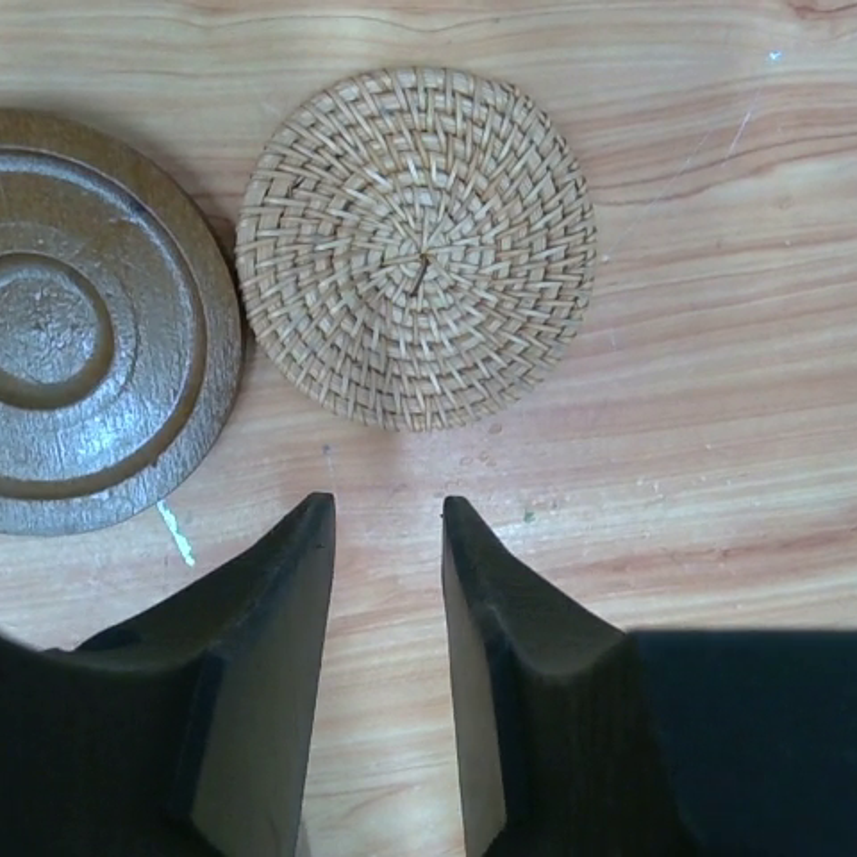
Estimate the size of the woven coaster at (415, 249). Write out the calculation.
True size: about 9.6 cm
Edges: (415, 70), (415, 429)
Size in the image = 429 - 70 = 359 px
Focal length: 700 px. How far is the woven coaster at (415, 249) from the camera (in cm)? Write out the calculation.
Depth = focal length * true size / size in the image = 700 * 9.6 / 359 = 18.7 cm
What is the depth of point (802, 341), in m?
0.216
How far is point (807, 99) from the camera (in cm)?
19.8
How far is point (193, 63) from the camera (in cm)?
17.6
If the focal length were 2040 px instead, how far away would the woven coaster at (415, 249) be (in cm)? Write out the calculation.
Depth = focal length * true size / size in the image = 2040 * 9.6 / 359 = 54.6 cm
